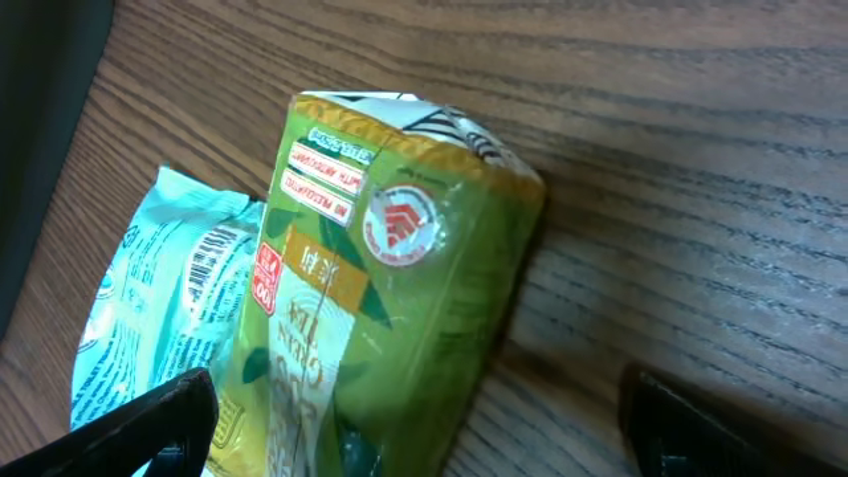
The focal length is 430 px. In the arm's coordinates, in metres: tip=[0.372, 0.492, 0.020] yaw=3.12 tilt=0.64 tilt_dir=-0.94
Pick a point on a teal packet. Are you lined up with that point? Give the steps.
Teal packet: at (166, 306)
Where the gripper would land if lowered vertically: (419, 394)
Error right in the image ≈ -0.084 m
Error up in the image ≈ 0.015 m
Image right, in the arm's axes = (cos(yaw), sin(yaw)) = (cos(3.12), sin(3.12)) = (-1.000, 0.022)
Image up, in the arm's axes = (-sin(yaw), cos(yaw)) = (-0.022, -1.000)
Move = error right * image right + error up * image up = -0.084 * (-1.000, 0.022) + 0.015 * (-0.022, -1.000) = (0.084, -0.017) m
New position = tip + move = (0.372, 0.492) + (0.084, -0.017) = (0.456, 0.475) m
Distance to move = sqrt(0.084^2 + (-0.017)^2) = 0.086 m
Lined up (within 0.02 m)? 0.086 >= 0.02, so no
